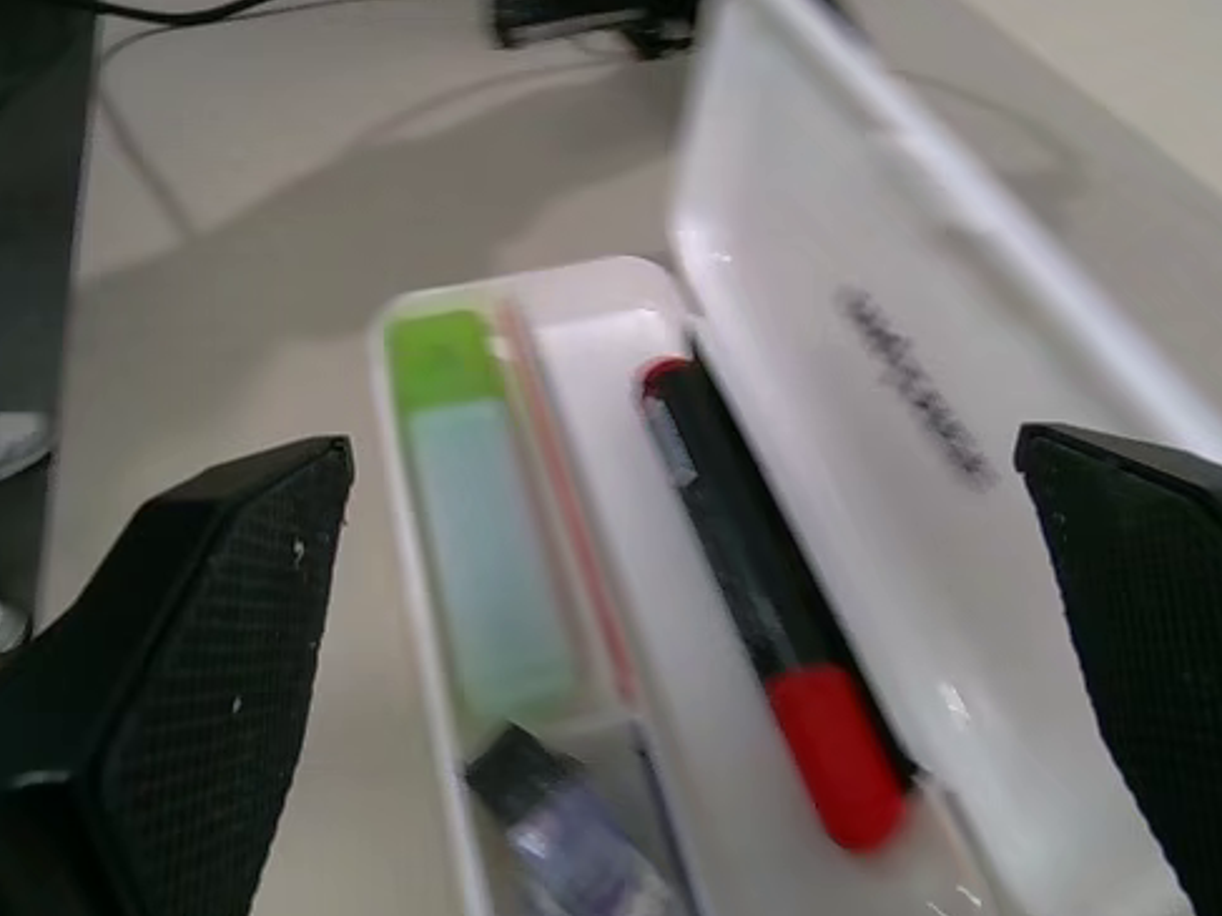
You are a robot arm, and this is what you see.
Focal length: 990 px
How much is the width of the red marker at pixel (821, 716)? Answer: Roughly 18 millimeters.
